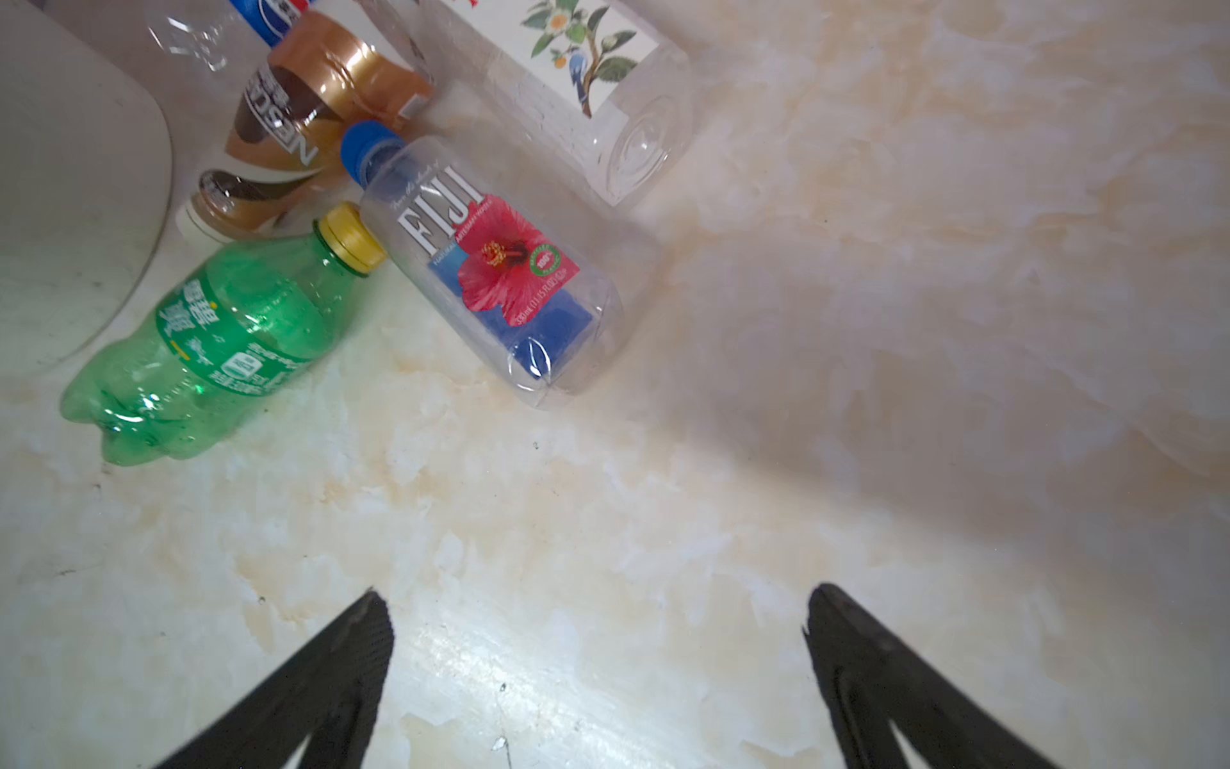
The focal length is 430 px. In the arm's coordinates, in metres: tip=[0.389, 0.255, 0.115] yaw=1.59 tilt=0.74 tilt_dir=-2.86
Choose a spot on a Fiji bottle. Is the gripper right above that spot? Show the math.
Fiji bottle: at (493, 265)
Where the gripper would land: (644, 543)
Error right in the image ≈ -0.051 m
Error up in the image ≈ 0.105 m
Image right, in the arm's axes = (cos(yaw), sin(yaw)) = (cos(1.59), sin(1.59)) = (-0.019, 1.000)
Image up, in the arm's axes = (-sin(yaw), cos(yaw)) = (-1.000, -0.019)
Move = error right × image right + error up × image up = -0.051 × (-0.019, 1.000) + 0.105 × (-1.000, -0.019) = (-0.104, -0.053) m
New position = tip + move = (0.389, 0.255) + (-0.104, -0.053) = (0.285, 0.202) m
Distance to move = √((-0.104)² + (-0.053)²) = 0.117 m
Lined up (within 0.02 m)? 0.117 ≥ 0.02, so no
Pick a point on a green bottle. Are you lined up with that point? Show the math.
Green bottle: at (219, 347)
Where the gripper would land: (644, 543)
Error right in the image ≈ -0.181 m
Error up in the image ≈ 0.080 m
Image right, in the arm's axes = (cos(yaw), sin(yaw)) = (cos(1.59), sin(1.59)) = (-0.019, 1.000)
Image up, in the arm's axes = (-sin(yaw), cos(yaw)) = (-1.000, -0.019)
Move = error right × image right + error up × image up = -0.181 × (-0.019, 1.000) + 0.080 × (-1.000, -0.019) = (-0.077, -0.183) m
New position = tip + move = (0.389, 0.255) + (-0.077, -0.183) = (0.312, 0.072) m
Distance to move = √((-0.077)² + (-0.183)²) = 0.199 m
Lined up (within 0.02 m)? 0.199 ≥ 0.02, so no
